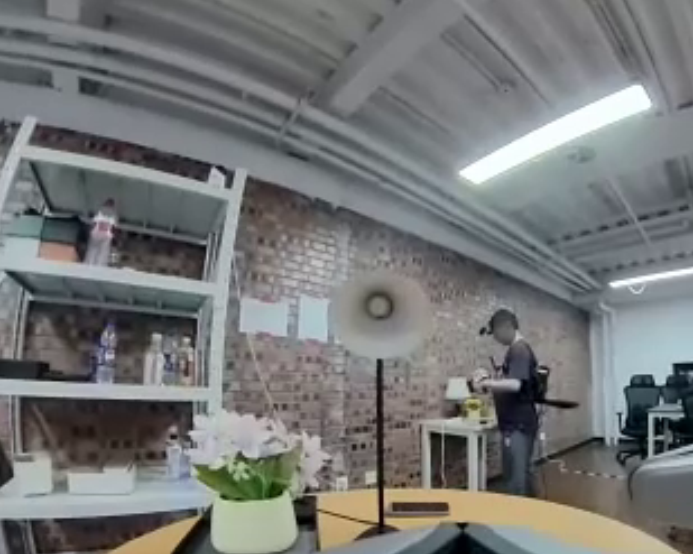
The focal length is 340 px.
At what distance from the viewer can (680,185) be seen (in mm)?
2207

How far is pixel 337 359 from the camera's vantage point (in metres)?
2.27

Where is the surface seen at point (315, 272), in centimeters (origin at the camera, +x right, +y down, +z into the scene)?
(-21.0, -3.1, 236.5)

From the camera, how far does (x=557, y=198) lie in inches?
115.42

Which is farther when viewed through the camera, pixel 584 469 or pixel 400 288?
pixel 584 469

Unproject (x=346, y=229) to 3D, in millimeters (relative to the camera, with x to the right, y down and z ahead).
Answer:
(-4, -346, 2586)

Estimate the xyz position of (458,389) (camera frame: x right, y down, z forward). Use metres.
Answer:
(0.884, 0.901, 2.525)

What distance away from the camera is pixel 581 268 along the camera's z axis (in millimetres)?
3961

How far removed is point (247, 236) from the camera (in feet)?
7.21

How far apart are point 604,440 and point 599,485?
2.38 meters

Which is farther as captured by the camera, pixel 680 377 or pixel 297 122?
pixel 680 377

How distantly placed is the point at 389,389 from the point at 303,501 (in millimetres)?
1933

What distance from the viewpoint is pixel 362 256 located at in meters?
2.60

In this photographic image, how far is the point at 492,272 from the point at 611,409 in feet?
10.23

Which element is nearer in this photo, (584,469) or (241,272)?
(241,272)

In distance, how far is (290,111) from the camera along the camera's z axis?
6.932 ft

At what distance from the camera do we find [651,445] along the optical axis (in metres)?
2.16

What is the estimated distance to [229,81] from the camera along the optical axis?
71.67 inches

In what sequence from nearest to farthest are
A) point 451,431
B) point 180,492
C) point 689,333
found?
point 180,492 → point 451,431 → point 689,333

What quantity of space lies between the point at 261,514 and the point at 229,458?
0.304 feet

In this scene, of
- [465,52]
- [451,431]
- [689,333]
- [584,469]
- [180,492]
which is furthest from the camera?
[689,333]

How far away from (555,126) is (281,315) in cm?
187.8

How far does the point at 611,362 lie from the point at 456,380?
3347 mm
